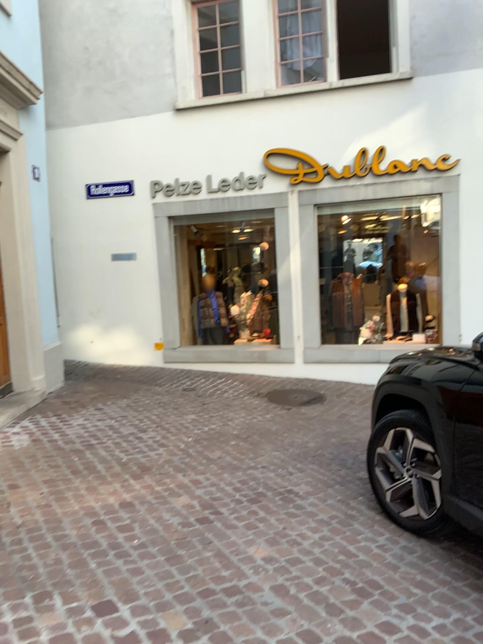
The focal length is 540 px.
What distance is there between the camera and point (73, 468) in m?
3.77

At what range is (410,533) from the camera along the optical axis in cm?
308

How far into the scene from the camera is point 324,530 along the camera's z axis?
10.0 ft

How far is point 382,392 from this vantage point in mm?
3275

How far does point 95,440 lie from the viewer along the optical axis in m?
4.41

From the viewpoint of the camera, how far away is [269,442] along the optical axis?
4.63 metres

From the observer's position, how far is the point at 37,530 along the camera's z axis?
285 cm

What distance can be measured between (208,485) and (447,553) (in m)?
1.52

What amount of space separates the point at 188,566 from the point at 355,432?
2.74m

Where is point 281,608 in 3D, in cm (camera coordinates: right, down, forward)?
(17, 123, 231)

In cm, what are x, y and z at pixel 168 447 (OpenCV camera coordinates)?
(-59, 103, 433)

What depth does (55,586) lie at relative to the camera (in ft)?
7.75

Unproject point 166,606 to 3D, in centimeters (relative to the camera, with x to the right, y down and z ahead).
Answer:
(-32, 121, 227)

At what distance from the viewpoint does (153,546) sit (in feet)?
9.03

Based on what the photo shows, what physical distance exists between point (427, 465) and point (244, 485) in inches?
49.7
